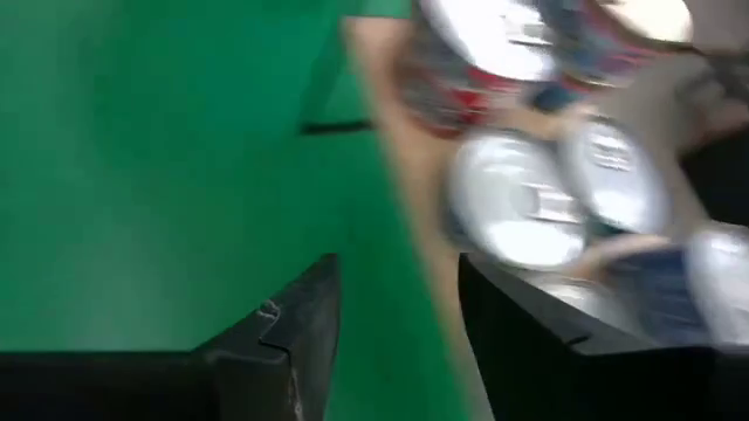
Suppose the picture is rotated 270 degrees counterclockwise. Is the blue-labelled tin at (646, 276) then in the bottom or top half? bottom
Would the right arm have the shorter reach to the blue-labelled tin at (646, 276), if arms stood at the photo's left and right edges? yes
